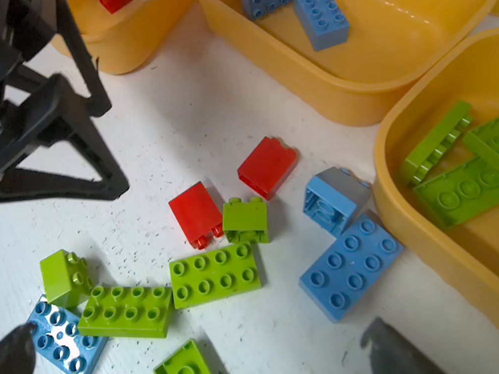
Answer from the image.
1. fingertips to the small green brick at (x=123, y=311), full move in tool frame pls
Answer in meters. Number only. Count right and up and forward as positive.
[-0.055, -0.117, 0.104]
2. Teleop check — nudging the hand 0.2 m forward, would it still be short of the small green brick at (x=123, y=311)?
No.
